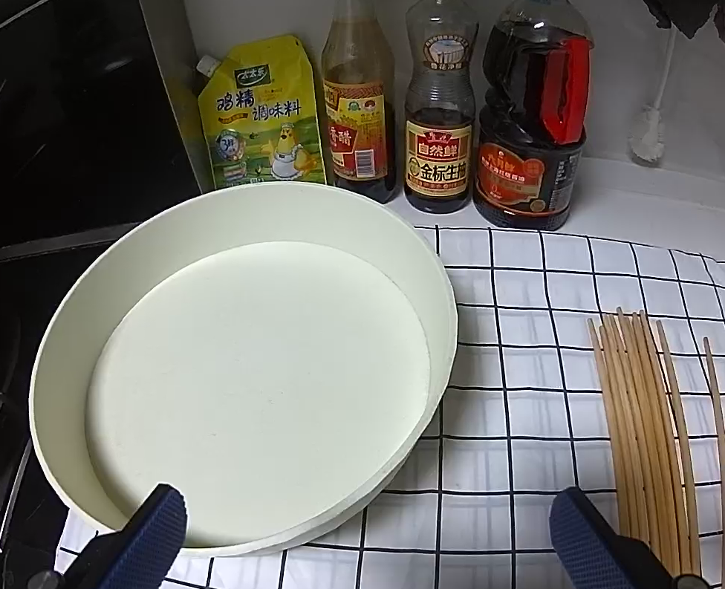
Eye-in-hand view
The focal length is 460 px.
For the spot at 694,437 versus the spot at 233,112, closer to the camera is the spot at 694,437.
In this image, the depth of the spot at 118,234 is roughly 484 millimetres.
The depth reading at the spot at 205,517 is 238 millimetres.
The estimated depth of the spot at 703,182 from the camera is 447 millimetres.
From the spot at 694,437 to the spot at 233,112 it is 519 millimetres.
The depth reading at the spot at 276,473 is 256 millimetres.
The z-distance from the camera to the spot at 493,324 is 353 millimetres.
